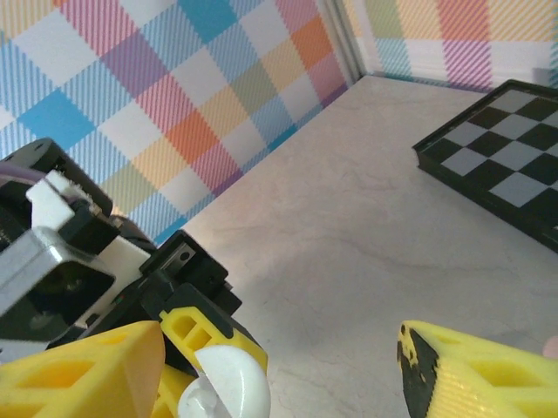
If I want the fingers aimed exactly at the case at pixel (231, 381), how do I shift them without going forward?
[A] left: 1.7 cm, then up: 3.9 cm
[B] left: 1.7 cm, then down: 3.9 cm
B
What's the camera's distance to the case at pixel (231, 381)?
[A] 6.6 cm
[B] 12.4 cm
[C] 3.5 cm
B
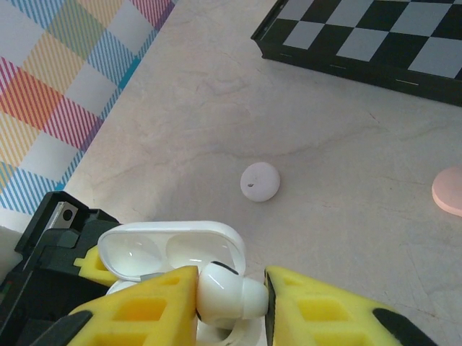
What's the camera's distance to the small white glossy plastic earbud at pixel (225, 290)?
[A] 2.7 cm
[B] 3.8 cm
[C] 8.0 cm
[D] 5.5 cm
C
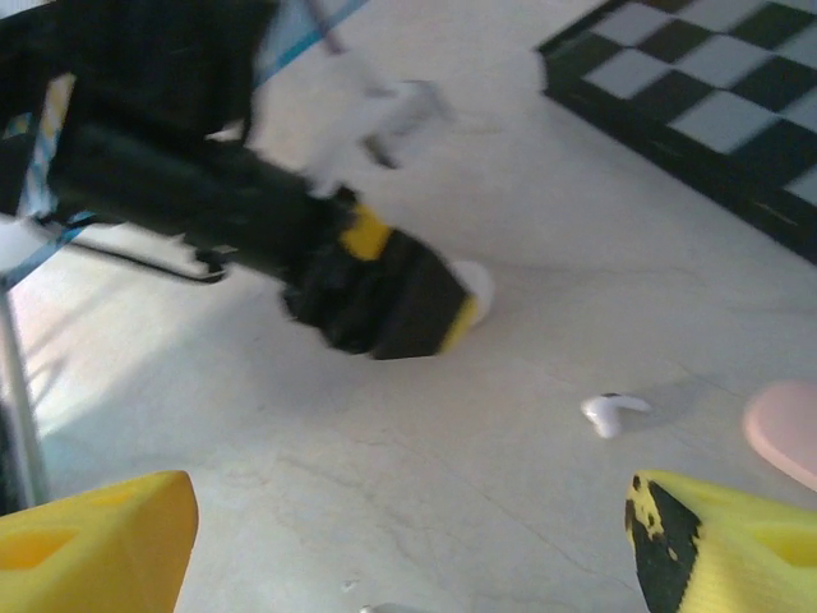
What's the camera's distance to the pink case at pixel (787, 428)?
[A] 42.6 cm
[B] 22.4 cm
B
